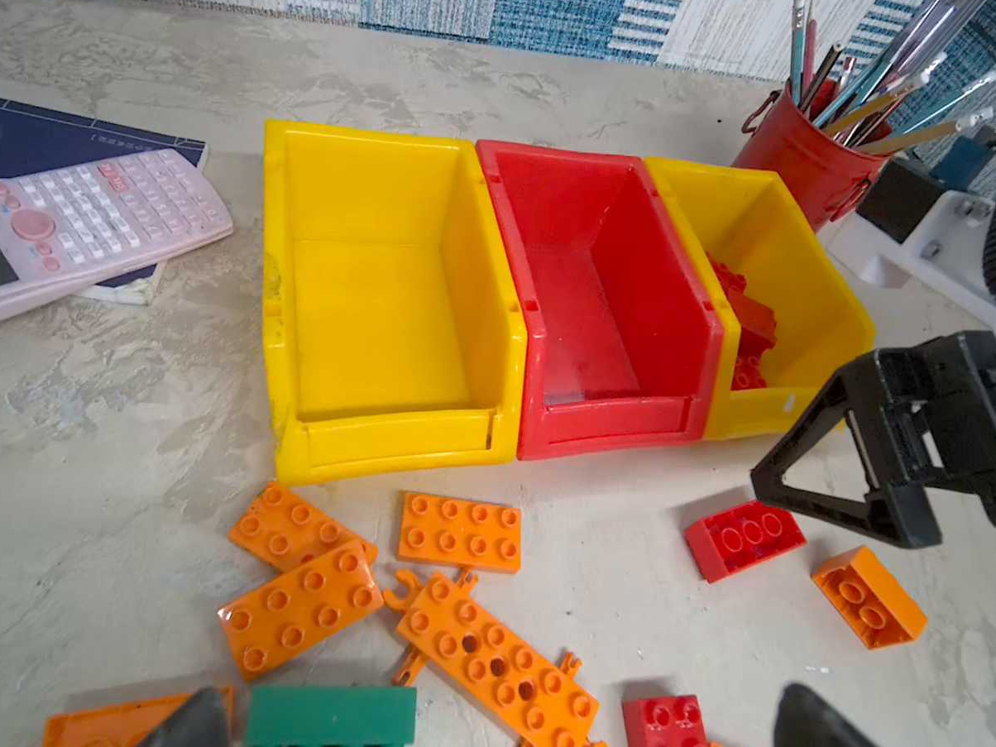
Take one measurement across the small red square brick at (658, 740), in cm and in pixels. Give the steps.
Actual span ≈ 3.6 cm
Endpoints: (629, 744), (705, 735)
Span in the image = √((705 - 629)² + (744 - 735)²) = 77 px
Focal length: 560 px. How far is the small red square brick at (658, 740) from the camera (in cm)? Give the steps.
Distance from the camera = focal length × actual span / span in the image = 560 × 3.6 / 77 = 26.2 cm
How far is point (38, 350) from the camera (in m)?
0.288
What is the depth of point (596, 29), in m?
0.605
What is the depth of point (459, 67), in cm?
52.8
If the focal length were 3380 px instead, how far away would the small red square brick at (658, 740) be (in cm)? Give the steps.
Distance from the camera = focal length × actual span / span in the image = 3380 × 3.6 / 77 = 158.0 cm
